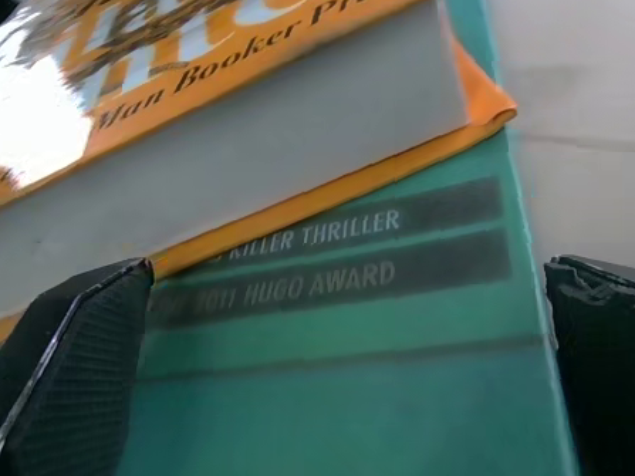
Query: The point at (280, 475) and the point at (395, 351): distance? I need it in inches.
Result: Close to 1.0 in.
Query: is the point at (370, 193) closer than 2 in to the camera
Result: No.
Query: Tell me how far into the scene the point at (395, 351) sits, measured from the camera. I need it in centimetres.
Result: I'd estimate 8.6 cm.
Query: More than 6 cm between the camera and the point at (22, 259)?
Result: Yes.
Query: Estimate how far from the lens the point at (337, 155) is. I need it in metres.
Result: It's about 0.111 m away.
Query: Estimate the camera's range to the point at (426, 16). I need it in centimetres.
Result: Maybe 9.5 cm.
